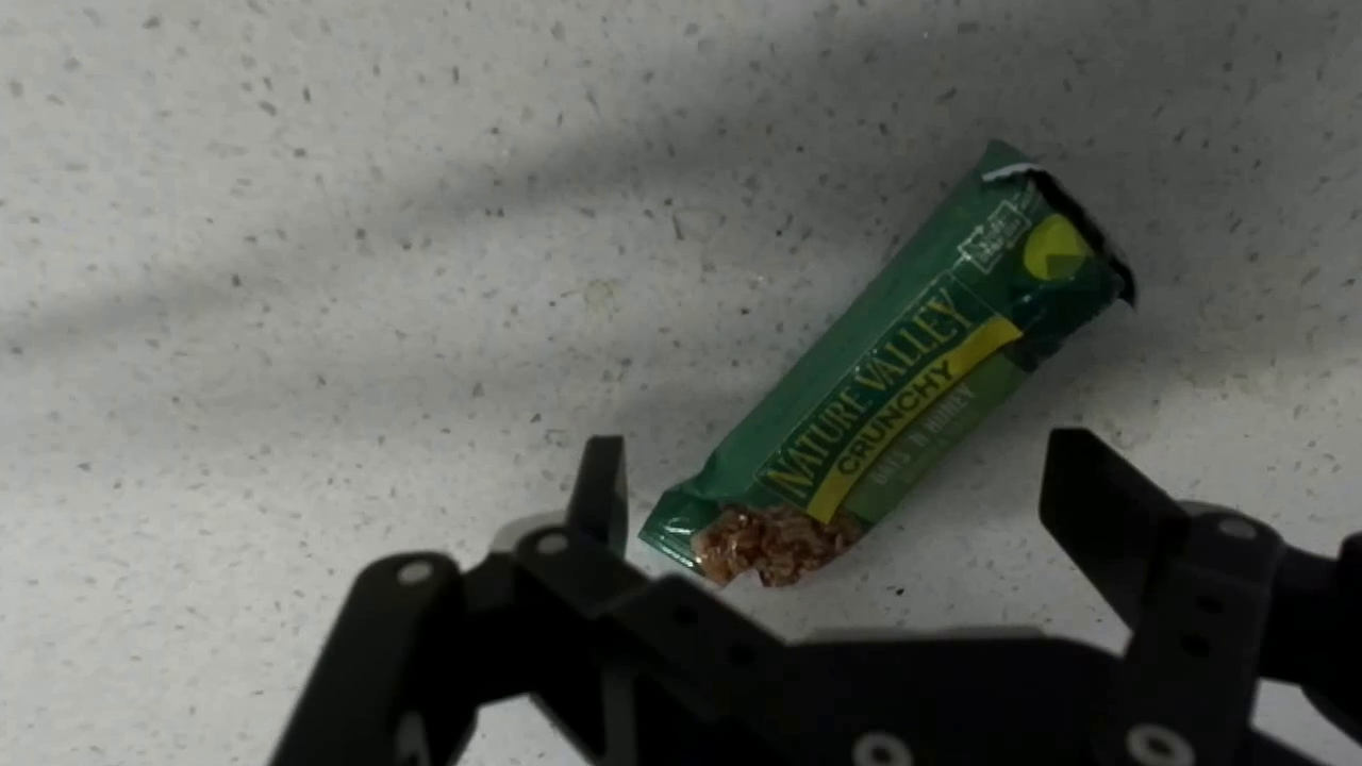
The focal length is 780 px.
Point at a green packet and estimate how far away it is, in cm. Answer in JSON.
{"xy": [1009, 269], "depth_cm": 16.4}
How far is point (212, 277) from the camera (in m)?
0.17
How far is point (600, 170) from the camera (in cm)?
17.0
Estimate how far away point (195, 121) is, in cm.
15.8
